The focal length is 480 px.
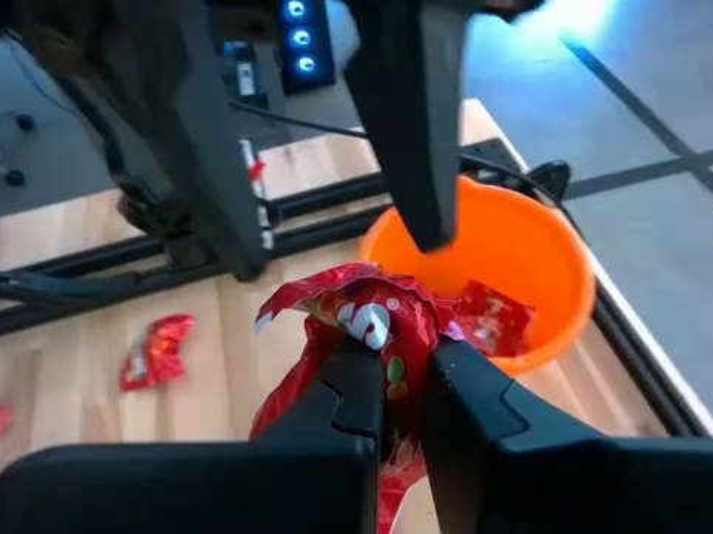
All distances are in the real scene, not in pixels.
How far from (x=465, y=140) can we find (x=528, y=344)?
1.095 ft

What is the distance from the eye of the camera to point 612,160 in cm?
173.8

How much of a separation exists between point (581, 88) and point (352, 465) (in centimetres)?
233.9

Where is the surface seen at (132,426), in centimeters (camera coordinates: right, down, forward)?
(-20.5, 14.7, 44.7)

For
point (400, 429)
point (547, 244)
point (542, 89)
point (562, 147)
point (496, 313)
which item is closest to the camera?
point (400, 429)

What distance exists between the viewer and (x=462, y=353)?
8.5 cm

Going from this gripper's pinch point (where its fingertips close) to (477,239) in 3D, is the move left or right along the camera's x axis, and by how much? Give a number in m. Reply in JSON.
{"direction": "right", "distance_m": 0.094}

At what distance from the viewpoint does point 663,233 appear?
4.981 ft

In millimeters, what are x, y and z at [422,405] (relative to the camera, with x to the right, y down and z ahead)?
(12, 26, 90)

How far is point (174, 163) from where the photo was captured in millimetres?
102

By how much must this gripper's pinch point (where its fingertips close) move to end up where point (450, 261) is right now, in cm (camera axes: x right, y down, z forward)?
(7.5, -2.3, 34.0)

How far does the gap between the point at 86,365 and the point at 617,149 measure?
73.40 inches

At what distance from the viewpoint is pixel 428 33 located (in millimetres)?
115

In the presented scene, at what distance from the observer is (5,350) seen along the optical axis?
0.510 meters

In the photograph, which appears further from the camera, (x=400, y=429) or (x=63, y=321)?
(x=63, y=321)

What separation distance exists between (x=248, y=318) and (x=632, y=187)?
5.239 feet

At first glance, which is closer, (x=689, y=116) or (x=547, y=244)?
(x=547, y=244)

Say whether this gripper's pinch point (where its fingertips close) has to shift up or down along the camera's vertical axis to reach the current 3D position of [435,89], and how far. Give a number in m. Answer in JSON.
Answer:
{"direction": "up", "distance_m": 0.060}

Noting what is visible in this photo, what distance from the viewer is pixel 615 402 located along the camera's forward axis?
1.361ft

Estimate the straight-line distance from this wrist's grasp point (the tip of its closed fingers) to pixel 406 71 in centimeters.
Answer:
6.8

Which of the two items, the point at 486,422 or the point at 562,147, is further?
the point at 562,147

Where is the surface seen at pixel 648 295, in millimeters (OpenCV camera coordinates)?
(847, 84, 1385)

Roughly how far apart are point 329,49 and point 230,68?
0.444 meters

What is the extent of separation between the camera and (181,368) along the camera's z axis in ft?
1.515

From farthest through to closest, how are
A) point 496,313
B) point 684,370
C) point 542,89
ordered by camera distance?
1. point 542,89
2. point 684,370
3. point 496,313

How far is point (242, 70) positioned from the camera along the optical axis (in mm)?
1842

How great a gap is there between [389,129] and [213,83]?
0.168ft
